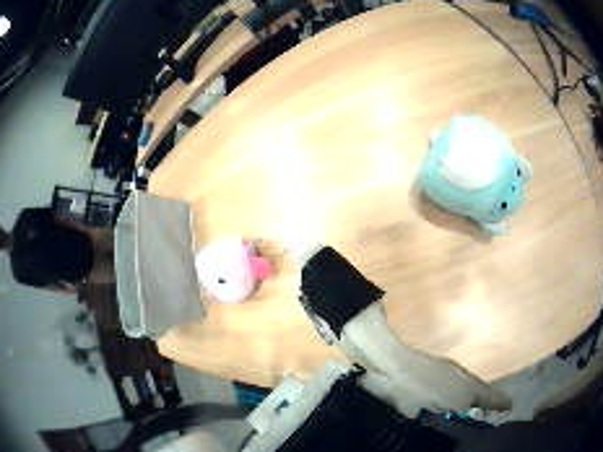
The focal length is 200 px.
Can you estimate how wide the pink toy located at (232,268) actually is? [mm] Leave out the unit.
115
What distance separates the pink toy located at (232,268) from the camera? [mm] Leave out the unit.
303
